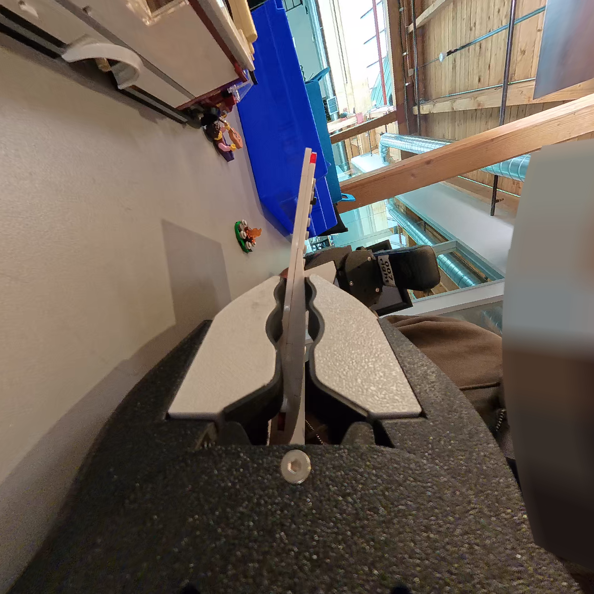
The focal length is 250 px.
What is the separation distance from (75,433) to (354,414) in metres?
0.083

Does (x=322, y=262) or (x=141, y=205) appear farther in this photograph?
(x=322, y=262)

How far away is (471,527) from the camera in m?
0.042

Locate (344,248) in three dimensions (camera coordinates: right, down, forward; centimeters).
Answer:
(5.7, -5.8, 29.9)

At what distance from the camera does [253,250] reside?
10.92 inches

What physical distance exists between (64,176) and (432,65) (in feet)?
20.051

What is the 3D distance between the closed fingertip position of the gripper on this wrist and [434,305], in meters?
2.843

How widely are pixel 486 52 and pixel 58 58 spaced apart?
4953 millimetres

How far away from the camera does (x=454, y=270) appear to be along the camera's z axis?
354.0 cm

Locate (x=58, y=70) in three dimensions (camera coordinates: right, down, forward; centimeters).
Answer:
(-9.7, -9.2, 10.1)

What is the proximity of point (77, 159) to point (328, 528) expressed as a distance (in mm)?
144

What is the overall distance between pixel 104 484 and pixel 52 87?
0.139 meters

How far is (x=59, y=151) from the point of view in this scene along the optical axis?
0.093 metres

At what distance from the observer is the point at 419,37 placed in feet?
14.075

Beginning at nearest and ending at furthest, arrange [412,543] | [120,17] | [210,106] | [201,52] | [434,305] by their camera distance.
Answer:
[412,543] → [120,17] → [201,52] → [210,106] → [434,305]

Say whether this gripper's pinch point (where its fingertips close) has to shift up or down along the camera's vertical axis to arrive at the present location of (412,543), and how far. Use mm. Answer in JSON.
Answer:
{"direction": "down", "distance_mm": 50}

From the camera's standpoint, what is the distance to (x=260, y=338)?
0.283 feet

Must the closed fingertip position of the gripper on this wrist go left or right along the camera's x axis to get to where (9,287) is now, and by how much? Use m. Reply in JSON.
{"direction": "left", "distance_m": 0.079}

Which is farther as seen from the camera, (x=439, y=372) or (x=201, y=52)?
(x=201, y=52)

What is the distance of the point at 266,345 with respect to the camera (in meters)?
0.083

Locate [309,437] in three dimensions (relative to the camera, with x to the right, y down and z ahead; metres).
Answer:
(0.014, 0.162, 0.287)

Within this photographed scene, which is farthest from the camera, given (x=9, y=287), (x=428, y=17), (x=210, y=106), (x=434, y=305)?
(x=428, y=17)

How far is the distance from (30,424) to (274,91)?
1.423ft

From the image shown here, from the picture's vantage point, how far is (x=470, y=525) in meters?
0.042

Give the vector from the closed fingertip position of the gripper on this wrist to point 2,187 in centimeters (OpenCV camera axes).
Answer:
(-8.6, -2.2, -7.1)

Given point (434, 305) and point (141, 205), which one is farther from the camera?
point (434, 305)

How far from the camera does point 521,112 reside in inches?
109.76
